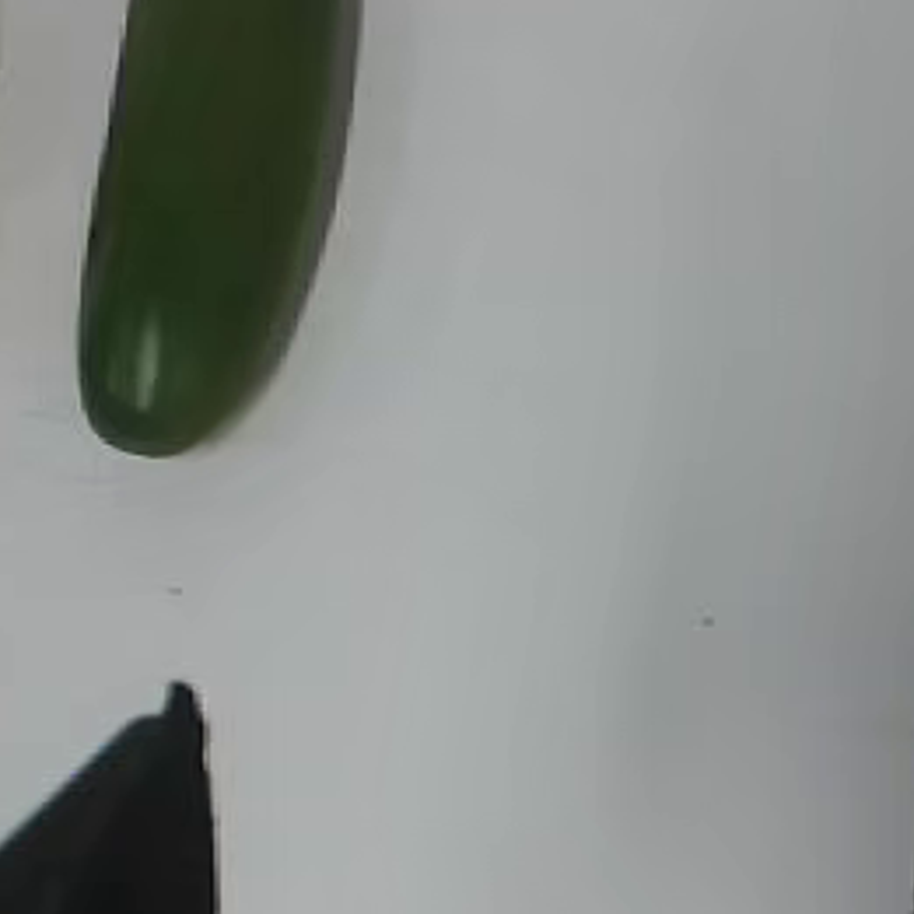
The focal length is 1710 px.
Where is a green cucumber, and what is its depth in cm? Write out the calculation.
Position in the image: (218, 159)
Opposite edges: (117, 90), (338, 129)
Span in the image = √((338 - 117)² + (129 - 90)²) = 224 px
Actual span ≈ 5.0 cm
Depth = focal length · actual span / span in the image = 1710 · 5.0 / 224 = 38.2 cm
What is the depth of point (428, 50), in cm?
41.7
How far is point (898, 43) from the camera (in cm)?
40.7
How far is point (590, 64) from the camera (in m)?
0.41
